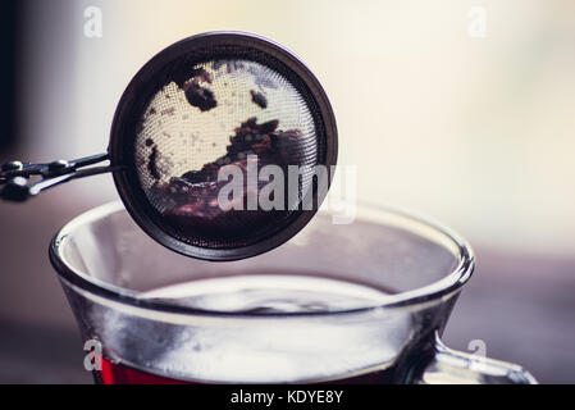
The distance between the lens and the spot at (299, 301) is 0.239 m.
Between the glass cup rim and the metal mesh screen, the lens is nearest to the glass cup rim.
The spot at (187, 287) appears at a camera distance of 0.244 m.
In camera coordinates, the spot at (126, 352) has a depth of 0.202 m.
